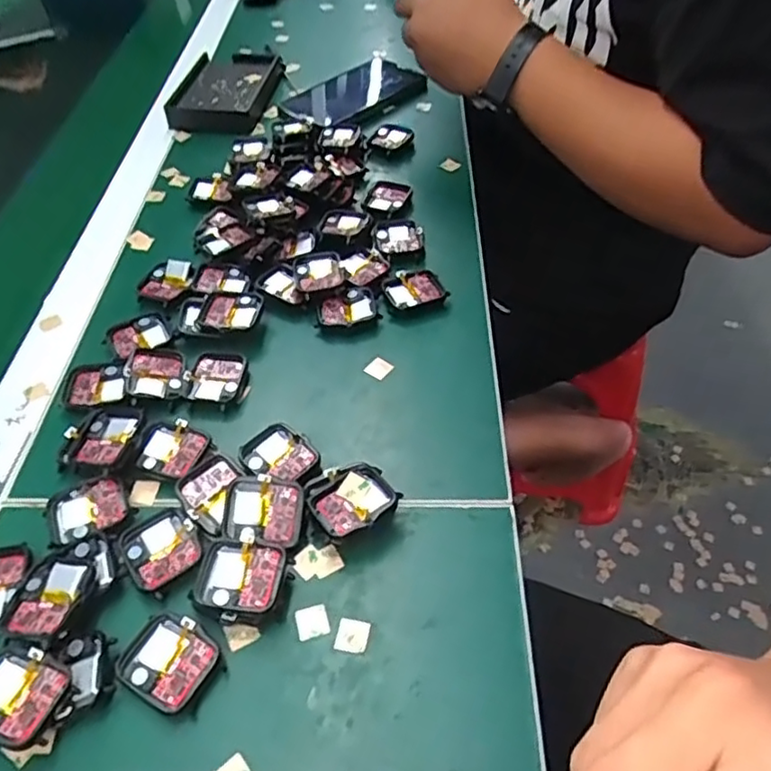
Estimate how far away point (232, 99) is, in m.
0.676
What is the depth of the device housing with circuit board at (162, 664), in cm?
30.5
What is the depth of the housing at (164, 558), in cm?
34.2
